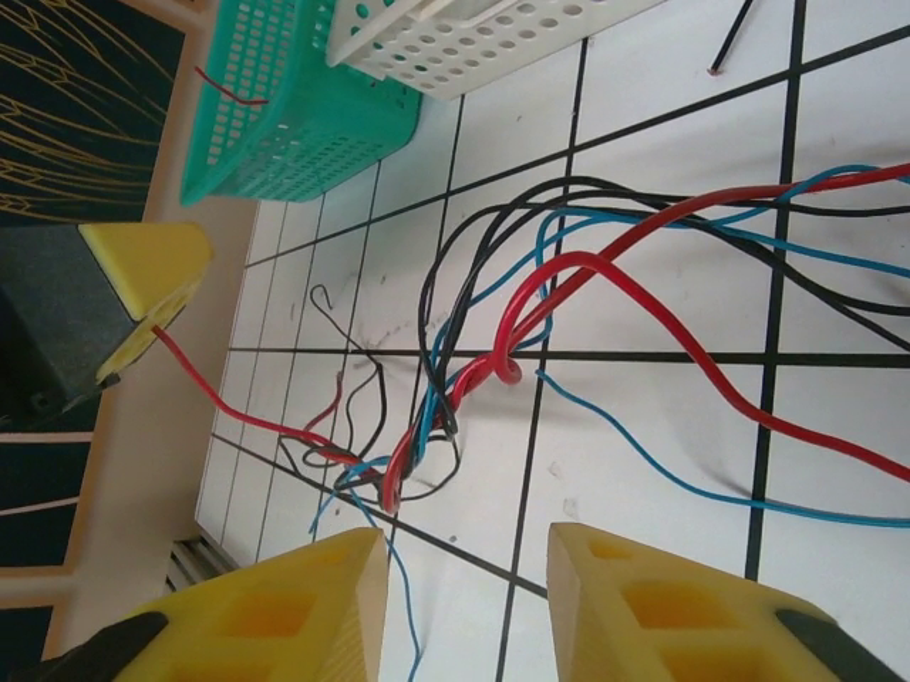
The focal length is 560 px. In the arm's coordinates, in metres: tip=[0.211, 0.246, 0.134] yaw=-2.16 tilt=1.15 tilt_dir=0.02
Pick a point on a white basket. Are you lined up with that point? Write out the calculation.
White basket: at (444, 49)
Going straight down, the gripper lands at: (796, 556)
Error right in the image ≈ -0.098 m
Error up in the image ≈ 0.258 m
Image right, in the arm's axes = (cos(yaw), sin(yaw)) = (cos(-2.16), sin(-2.16)) = (-0.556, -0.831)
Image up, in the arm's axes = (-sin(yaw), cos(yaw)) = (0.831, -0.556)
Move = error right · image right + error up · image up = -0.098 · (-0.556, -0.831) + 0.258 · (0.831, -0.556) = (0.269, -0.062) m
Target = tip + move = (0.211, 0.246) + (0.269, -0.062) = (0.480, 0.184) m
Distance to move = √(0.269² + (-0.062)²) = 0.276 m
Lined up (within 0.02 m)? 0.276 ≥ 0.02, so no
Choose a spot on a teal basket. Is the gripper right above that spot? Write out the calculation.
Teal basket: at (330, 121)
Going straight down, the gripper lands at: (796, 556)
Error right in the image ≈ -0.185 m
Error up in the image ≈ 0.260 m
Image right, in the arm's axes = (cos(yaw), sin(yaw)) = (cos(-2.16), sin(-2.16)) = (-0.556, -0.831)
Image up, in the arm's axes = (-sin(yaw), cos(yaw)) = (0.831, -0.556)
Move = error right · image right + error up · image up = -0.185 · (-0.556, -0.831) + 0.260 · (0.831, -0.556) = (0.319, 0.009) m
Target = tip + move = (0.211, 0.246) + (0.319, 0.009) = (0.530, 0.255) m
Distance to move = √(0.319² + 0.009²) = 0.319 m
Lined up (within 0.02 m)? 0.319 ≥ 0.02, so no
